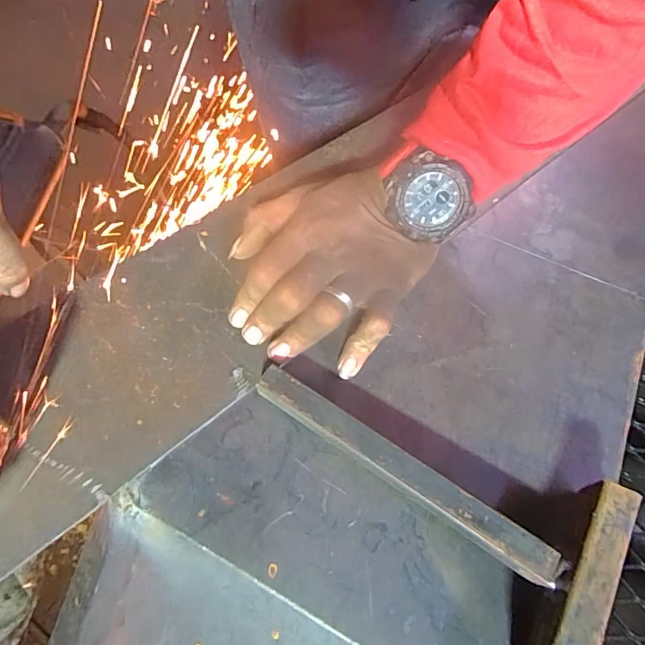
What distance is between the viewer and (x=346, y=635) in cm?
21.5

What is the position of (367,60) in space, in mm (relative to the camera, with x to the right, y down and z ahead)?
(47, -274, 482)

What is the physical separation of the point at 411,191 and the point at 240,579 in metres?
0.23

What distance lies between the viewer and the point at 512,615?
0.723 feet

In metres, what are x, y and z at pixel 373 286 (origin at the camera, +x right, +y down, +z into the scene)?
(0.031, -0.022, 0.278)

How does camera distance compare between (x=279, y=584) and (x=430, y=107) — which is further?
(x=430, y=107)

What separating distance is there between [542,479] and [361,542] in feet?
0.35

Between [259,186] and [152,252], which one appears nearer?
[152,252]

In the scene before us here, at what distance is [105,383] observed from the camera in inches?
10.72

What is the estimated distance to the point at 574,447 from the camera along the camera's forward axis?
0.868ft

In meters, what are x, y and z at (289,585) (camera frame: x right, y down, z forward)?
(-0.016, 0.128, 0.224)

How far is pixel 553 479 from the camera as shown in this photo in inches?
9.97

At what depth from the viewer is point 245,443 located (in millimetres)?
258

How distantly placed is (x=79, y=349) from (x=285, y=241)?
0.467 feet

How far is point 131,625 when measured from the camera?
250mm

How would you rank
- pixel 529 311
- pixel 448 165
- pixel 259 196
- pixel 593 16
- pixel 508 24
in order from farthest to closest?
1. pixel 259 196
2. pixel 529 311
3. pixel 448 165
4. pixel 508 24
5. pixel 593 16

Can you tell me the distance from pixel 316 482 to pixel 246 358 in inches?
3.36

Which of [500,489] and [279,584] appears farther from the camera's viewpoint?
[500,489]

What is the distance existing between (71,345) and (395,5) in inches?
16.68

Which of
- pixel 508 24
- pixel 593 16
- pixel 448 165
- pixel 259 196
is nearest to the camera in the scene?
pixel 593 16

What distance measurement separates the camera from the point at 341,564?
230mm

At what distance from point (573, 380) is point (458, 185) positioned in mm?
139

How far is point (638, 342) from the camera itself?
0.30 meters
